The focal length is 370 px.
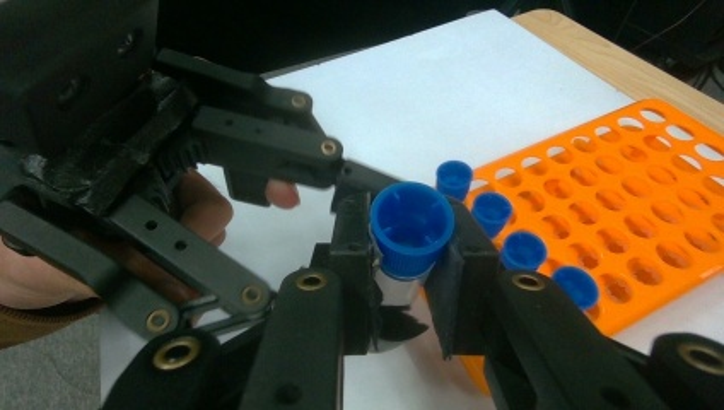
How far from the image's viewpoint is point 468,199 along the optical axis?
0.797ft

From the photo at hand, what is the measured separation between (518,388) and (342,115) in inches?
13.34

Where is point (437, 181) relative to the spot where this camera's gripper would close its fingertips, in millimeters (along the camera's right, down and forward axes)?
(26, -17, 57)

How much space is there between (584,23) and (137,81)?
1570 mm

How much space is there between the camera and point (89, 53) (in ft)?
0.339

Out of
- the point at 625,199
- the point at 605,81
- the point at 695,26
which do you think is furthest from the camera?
the point at 695,26

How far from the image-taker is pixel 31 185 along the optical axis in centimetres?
10.1

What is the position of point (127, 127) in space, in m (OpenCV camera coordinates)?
(-0.074, -0.024, 0.116)

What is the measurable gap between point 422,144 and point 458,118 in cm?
5.1

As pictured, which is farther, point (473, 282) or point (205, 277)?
point (205, 277)

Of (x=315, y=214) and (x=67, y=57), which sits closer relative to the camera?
(x=67, y=57)

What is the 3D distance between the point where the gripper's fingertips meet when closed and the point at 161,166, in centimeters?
7.8

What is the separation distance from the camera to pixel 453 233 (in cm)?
8.2

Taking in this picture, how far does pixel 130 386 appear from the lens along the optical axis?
49mm

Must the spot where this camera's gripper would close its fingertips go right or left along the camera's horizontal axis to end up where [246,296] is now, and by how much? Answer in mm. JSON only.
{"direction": "left", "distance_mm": 40}

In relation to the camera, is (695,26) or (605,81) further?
(695,26)

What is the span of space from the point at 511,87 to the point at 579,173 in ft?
0.544

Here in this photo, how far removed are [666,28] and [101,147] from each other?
158.9 cm

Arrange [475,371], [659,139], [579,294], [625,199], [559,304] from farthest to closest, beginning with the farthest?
[659,139], [625,199], [475,371], [579,294], [559,304]

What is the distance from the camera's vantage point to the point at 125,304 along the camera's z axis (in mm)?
99

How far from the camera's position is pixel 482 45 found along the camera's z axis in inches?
17.23

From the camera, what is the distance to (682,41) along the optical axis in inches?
47.87

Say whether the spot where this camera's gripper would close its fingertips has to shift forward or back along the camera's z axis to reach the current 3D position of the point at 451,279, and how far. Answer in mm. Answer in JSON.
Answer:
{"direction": "back", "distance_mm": 34}

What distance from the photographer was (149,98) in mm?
122

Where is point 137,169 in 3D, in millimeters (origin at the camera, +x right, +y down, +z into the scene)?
(-68, -10, 112)

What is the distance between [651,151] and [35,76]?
0.329 m

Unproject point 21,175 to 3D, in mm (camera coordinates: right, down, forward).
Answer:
(-94, -8, 102)
